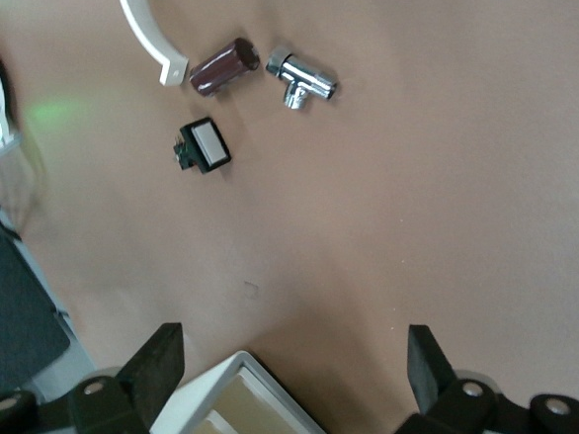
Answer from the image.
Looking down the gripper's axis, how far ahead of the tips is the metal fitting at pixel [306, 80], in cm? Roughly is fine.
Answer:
15 centimetres
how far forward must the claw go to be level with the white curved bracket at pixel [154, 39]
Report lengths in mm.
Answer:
213 millimetres
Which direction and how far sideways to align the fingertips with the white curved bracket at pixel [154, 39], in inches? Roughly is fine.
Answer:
6 inches left
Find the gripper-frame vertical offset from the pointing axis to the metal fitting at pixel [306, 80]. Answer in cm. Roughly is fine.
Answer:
15 centimetres up
